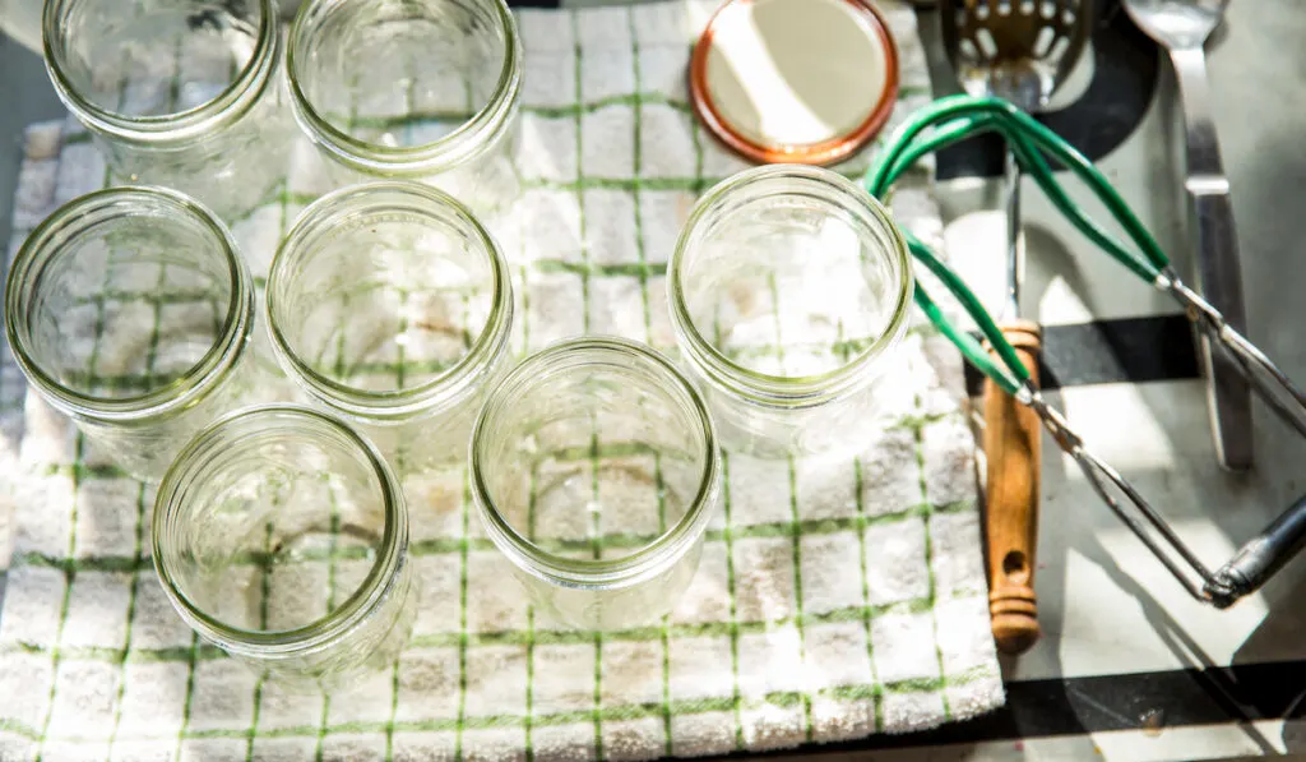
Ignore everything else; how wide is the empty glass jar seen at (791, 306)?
8.7 cm
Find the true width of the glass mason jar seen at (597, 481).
8.8 cm
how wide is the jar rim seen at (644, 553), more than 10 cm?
no
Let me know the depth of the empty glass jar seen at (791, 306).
70.8 cm
